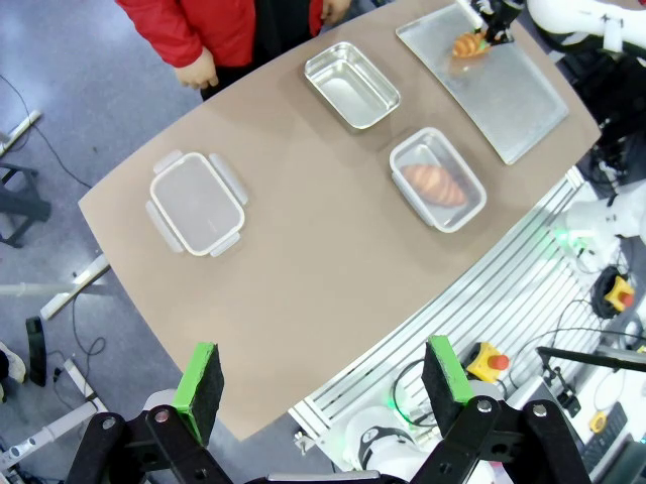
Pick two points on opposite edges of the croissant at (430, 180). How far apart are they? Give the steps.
Actual size ≈ 11.6 cm
Endpoints: (415, 165), (456, 206)
Size in the image = √((456 − 415)² + (206 − 165)²) = 58 px
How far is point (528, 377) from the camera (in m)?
0.85
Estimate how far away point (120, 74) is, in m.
1.58
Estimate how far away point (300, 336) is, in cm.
66.9
